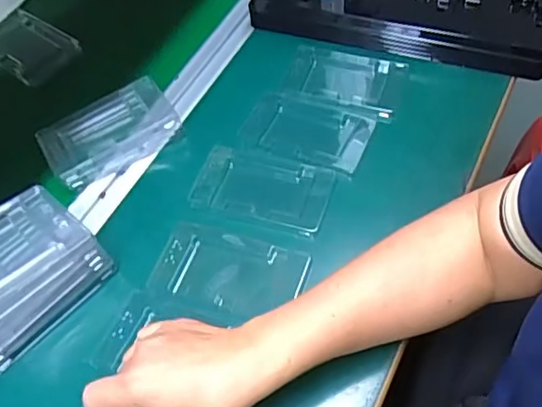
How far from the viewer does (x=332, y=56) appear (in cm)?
61.6

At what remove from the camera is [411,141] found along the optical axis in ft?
1.843

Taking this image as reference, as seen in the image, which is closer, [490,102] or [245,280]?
[245,280]

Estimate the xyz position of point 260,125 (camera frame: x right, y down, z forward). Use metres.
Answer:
(-0.007, -0.078, 0.576)

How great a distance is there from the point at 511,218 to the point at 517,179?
30 mm

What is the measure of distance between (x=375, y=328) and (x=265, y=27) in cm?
40.1

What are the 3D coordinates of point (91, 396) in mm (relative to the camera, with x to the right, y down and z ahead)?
(-118, 130, 371)

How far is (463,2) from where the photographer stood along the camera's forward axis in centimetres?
61.3

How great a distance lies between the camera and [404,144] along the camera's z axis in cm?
55.9

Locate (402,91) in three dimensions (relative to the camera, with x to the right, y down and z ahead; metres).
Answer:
(0.147, -0.121, 0.603)

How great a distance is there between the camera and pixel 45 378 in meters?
0.443

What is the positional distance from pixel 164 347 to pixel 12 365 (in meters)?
0.159

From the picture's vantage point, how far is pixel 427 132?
0.569 meters

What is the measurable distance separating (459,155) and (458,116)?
0.186 ft

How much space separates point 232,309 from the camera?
467 millimetres

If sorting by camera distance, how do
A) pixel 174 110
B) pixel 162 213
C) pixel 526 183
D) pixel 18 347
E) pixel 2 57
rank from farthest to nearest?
pixel 2 57, pixel 174 110, pixel 162 213, pixel 18 347, pixel 526 183

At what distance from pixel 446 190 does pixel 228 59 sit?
283mm

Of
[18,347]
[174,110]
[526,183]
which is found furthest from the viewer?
[174,110]

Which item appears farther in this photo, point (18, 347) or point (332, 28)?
point (332, 28)

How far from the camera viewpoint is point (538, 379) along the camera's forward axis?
27.4 cm

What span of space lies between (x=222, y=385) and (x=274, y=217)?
0.626 ft

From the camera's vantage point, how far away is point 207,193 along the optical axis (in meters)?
0.531

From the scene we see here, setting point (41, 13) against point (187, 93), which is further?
point (41, 13)
